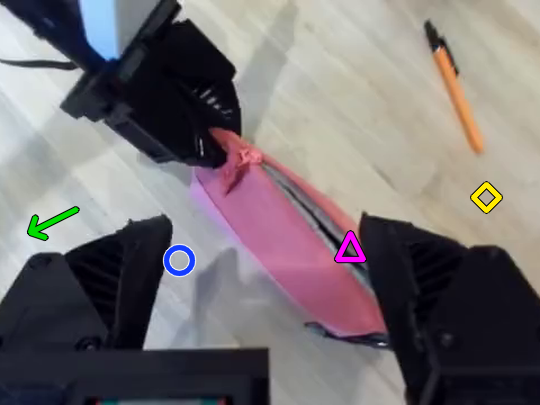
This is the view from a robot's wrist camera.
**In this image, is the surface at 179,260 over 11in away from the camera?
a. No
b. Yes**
b

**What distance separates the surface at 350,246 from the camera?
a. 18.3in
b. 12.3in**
b

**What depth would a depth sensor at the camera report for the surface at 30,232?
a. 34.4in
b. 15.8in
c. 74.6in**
b

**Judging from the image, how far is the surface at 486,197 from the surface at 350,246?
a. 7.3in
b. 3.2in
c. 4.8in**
a

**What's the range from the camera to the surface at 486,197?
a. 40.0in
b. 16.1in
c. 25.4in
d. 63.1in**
b

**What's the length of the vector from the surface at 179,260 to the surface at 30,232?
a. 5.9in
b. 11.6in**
a

